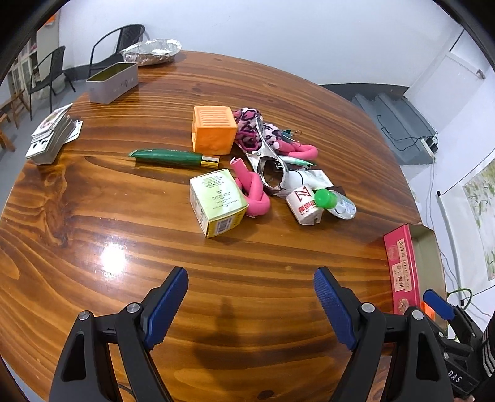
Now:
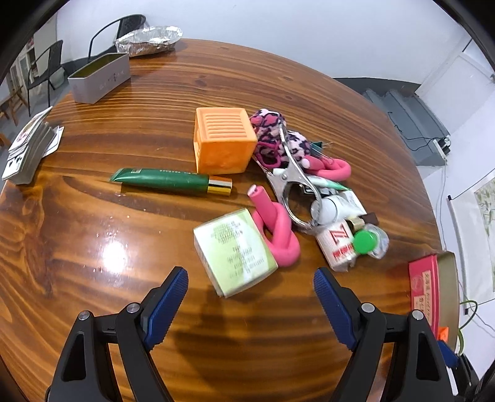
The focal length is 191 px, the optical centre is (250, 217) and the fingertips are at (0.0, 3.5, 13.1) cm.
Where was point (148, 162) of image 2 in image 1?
[156, 146]
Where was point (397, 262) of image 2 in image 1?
[370, 232]
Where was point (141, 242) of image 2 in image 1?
[149, 199]
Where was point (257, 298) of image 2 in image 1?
[237, 242]
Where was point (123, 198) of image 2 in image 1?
[137, 170]
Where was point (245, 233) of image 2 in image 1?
[225, 183]
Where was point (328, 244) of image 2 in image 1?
[294, 202]
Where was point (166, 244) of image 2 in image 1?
[168, 200]
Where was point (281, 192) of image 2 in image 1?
[256, 165]
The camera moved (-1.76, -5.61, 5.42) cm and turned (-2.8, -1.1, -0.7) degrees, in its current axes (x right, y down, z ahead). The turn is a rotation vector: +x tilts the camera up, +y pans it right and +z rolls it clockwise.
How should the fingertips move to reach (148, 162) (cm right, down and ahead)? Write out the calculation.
Same point in image 1: (156, 146)
Lens distortion: too large to triangulate
Depth by eye: about 18.6 cm
Right of the camera: about -11.6 cm
Down from the camera: about -6.2 cm
Offset = (right, down, depth) - fingertips = (-11.6, -6.2, 18.6) - (0.0, 3.5, 13.1) = (-11.6, -9.7, 5.5) cm
Would closing now pinch that exact spot? no
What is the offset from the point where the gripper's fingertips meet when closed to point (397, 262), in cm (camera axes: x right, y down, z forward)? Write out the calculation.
Same point in image 1: (370, 232)
Lens distortion: too large to triangulate
Depth by eye: about 23.4 cm
Right of the camera: about 23.6 cm
Down from the camera: about 7.2 cm
Offset = (right, down, depth) - fingertips = (23.6, 7.2, 23.4) - (0.0, 3.5, 13.1) = (23.6, 3.7, 10.3) cm
Would closing now pinch that exact spot? no
